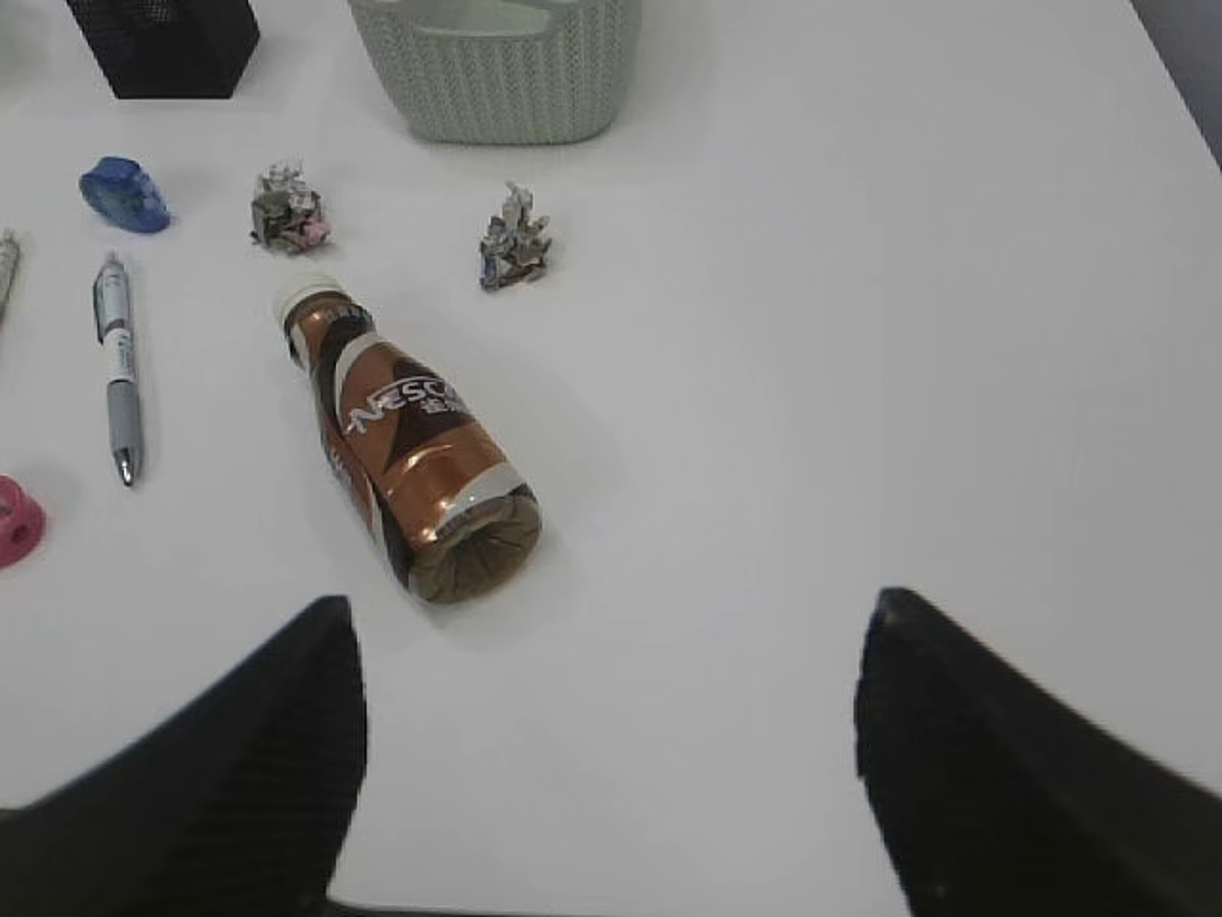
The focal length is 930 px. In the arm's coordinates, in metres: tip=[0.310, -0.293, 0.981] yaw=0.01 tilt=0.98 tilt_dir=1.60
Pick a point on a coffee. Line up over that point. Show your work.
Coffee: pixel (405, 446)
Going straight down, the gripper lands at: (609, 853)
Gap right in the image ≈ -0.072 m
Gap up in the image ≈ 0.130 m
Image right, in the arm's axes = (cos(yaw), sin(yaw)) = (cos(0.01), sin(0.01)) = (1.000, 0.010)
Image up, in the arm's axes = (-sin(yaw), cos(yaw)) = (-0.010, 1.000)
Move = gap right · image right + gap up · image up = -0.072 · (1.000, 0.010) + 0.130 · (-0.010, 1.000) = (-0.073, 0.129) m
Target = tip + move = (0.310, -0.293) + (-0.073, 0.129) = (0.237, -0.164) m
Length of the move = √((-0.073)² + 0.129²) = 0.148 m
Already lined up (within 0.02 m)? 0.148 ≥ 0.02, so no
